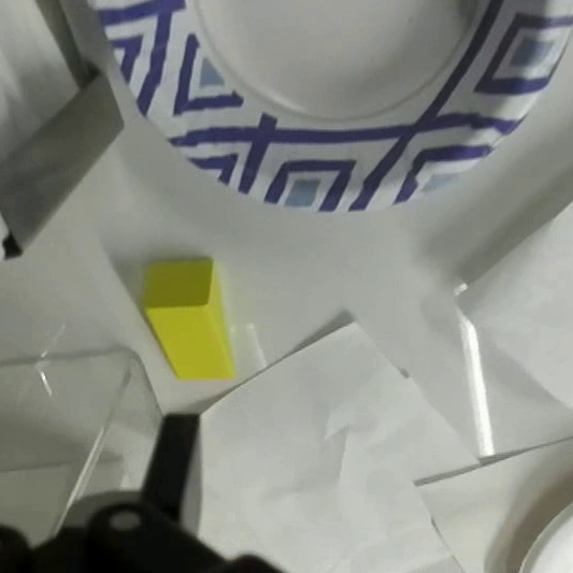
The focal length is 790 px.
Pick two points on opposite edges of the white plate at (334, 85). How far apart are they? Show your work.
Physical size ≈ 13.6 cm
Edge pixels: (132, 91), (541, 91)
Size in pixels = 541 - 132 = 409 px
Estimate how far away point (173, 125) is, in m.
0.28
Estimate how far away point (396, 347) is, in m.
0.36
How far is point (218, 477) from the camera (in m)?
0.42
